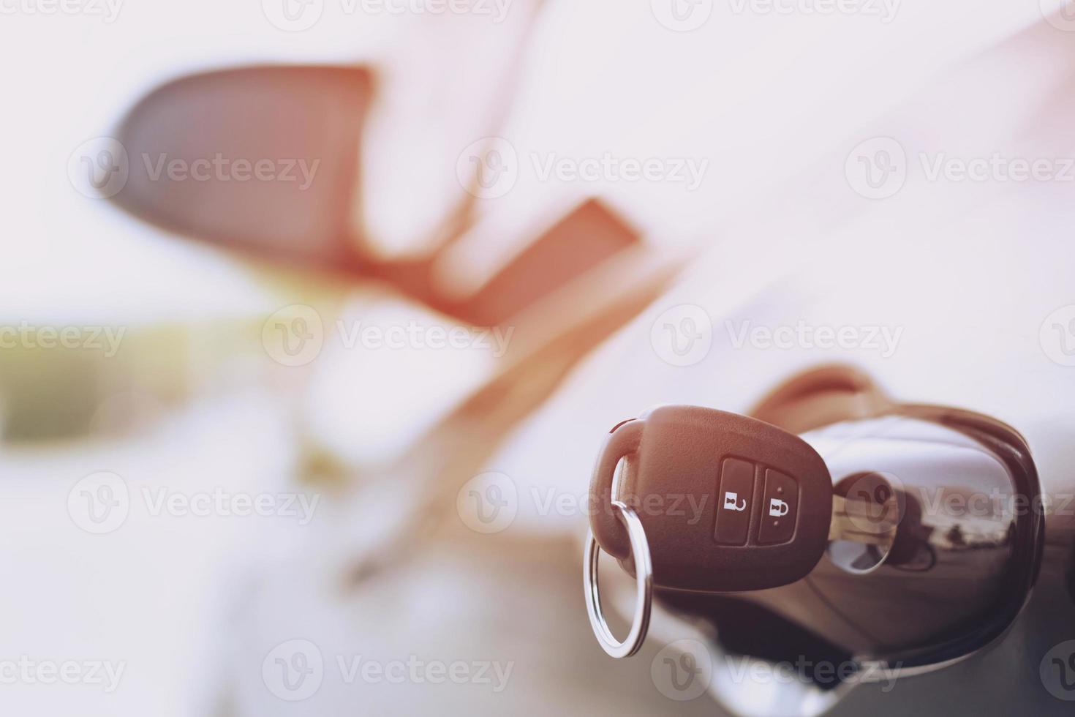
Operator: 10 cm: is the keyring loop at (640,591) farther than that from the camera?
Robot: Yes.
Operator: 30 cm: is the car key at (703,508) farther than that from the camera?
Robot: No.
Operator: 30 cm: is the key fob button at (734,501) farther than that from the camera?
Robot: No.
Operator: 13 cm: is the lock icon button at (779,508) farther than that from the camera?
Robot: Yes.
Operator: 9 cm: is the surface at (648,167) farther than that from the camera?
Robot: Yes.
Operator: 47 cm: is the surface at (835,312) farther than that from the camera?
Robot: No.
